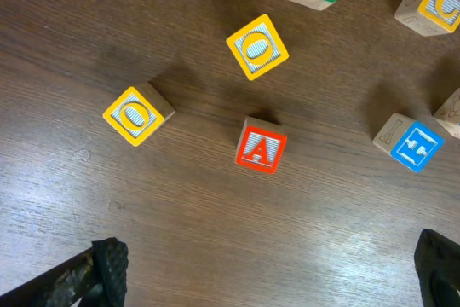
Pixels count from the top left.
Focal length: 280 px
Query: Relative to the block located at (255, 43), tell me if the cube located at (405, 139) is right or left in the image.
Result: Right
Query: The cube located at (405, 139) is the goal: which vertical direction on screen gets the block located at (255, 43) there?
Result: Down
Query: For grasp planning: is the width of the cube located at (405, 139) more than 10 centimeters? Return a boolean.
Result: False
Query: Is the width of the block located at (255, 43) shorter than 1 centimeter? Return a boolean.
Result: False
